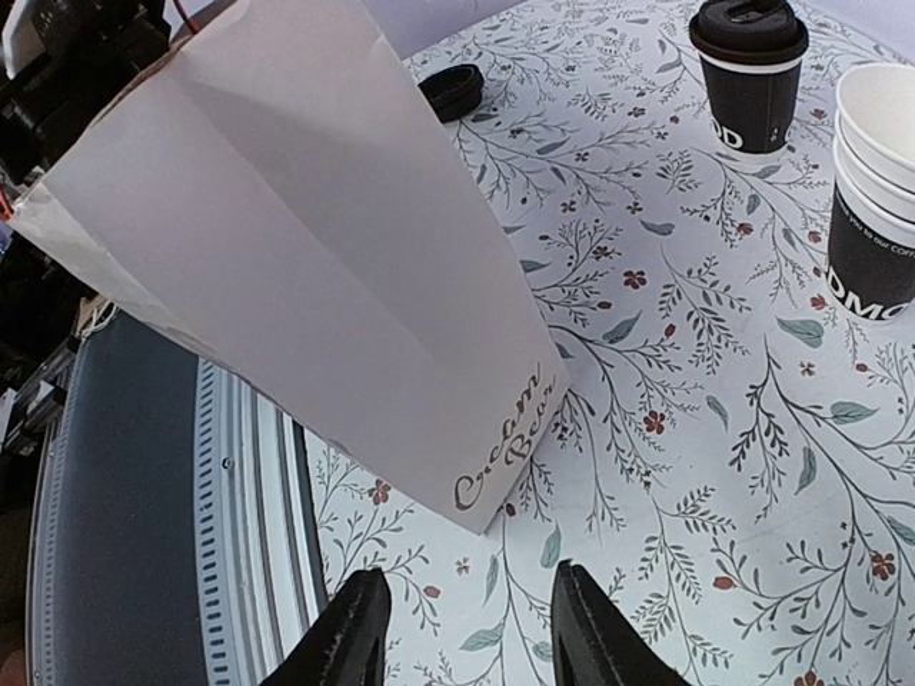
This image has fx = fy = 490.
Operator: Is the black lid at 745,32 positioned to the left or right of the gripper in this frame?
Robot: right
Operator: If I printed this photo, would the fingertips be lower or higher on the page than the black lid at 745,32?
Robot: lower
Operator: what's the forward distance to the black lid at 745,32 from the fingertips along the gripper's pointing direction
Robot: approximately 23.4 centimetres
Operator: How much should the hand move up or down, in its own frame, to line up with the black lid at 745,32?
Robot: up 16.8 centimetres
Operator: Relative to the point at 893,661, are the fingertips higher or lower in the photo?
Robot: higher
